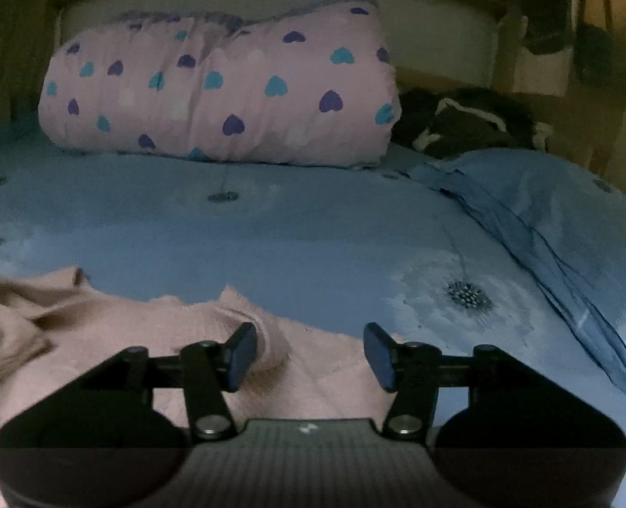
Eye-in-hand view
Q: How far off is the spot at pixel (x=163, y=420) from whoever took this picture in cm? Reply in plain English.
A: 5 cm or so.
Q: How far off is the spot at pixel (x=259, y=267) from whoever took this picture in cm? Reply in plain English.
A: 31 cm or so.
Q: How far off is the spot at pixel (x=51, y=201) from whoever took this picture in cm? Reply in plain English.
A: 40 cm or so.
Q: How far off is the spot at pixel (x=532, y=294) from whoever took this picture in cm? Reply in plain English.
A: 31 cm or so.
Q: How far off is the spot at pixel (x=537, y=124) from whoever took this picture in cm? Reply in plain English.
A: 79 cm or so.
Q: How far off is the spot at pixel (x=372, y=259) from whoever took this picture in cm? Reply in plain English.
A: 35 cm or so.
